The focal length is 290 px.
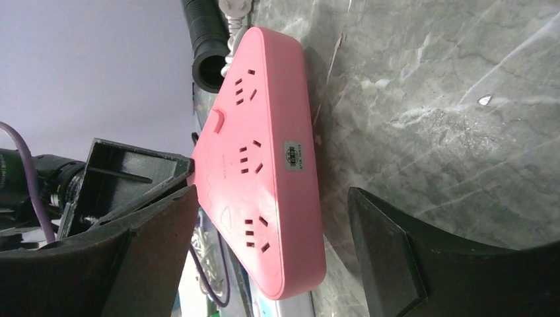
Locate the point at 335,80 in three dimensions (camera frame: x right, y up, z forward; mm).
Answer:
(28, 43, 159)

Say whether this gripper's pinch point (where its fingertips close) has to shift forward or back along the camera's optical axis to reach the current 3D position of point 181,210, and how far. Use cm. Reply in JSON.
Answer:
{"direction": "back", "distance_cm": 2.2}

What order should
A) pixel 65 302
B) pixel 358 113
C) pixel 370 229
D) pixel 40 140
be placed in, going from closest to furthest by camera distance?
pixel 65 302 → pixel 370 229 → pixel 358 113 → pixel 40 140

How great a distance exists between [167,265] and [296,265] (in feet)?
0.19

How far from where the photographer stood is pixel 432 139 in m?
0.11

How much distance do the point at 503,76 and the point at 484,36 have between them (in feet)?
0.04

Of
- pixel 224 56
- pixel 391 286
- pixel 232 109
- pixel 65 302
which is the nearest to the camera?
pixel 65 302

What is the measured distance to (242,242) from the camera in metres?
0.17

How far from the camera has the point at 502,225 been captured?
0.09 metres

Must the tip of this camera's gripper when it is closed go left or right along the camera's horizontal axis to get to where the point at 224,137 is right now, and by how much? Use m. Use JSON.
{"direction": "left", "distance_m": 0.034}

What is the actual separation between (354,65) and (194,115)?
0.68 metres

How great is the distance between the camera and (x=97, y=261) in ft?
0.23

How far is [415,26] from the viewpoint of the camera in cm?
10.7

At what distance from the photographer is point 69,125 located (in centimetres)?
64.9

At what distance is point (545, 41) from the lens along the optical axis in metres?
0.07

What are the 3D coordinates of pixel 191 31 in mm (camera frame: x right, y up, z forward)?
(-116, 156, 354)

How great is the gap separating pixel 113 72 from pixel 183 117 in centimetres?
19.2

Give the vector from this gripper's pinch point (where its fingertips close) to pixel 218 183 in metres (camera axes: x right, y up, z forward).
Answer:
(-0.039, 0.001, 0.044)

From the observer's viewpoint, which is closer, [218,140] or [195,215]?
[195,215]

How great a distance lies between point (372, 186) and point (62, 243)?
0.400 ft

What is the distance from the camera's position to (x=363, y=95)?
0.14 metres

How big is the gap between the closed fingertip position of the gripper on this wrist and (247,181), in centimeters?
2.0

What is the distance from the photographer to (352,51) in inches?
5.60

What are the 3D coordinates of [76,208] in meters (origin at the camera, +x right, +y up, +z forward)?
(-0.159, -0.039, 0.216)

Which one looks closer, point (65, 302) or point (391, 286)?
point (65, 302)

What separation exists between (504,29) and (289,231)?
110 millimetres

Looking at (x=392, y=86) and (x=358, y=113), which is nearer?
(x=392, y=86)
